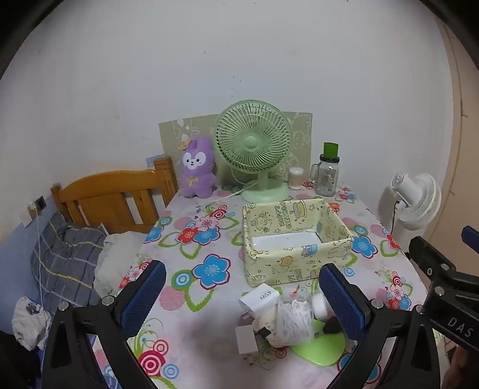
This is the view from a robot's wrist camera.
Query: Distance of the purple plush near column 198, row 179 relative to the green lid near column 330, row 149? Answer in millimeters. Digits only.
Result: 463
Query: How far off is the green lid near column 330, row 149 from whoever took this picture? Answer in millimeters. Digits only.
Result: 535
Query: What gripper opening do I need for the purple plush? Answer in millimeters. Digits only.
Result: 114
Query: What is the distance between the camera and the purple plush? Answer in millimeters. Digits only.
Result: 632
